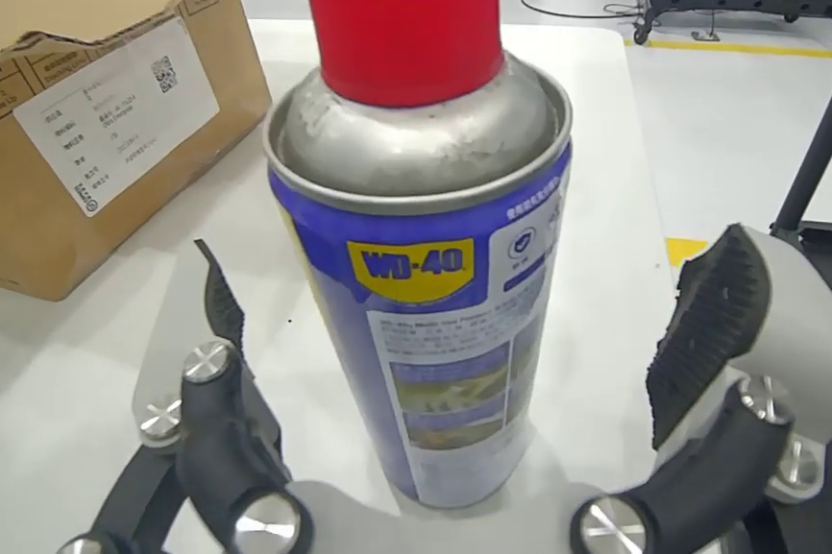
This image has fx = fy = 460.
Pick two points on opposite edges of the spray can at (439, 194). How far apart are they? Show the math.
Physical span ≈ 5.6 cm
Edges: (269, 171), (561, 212)
Span in the image = sqrt((561 - 269)^2 + (212 - 171)^2) = 295 px
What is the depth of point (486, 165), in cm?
7.9
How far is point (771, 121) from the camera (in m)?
1.65
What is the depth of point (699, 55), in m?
2.10
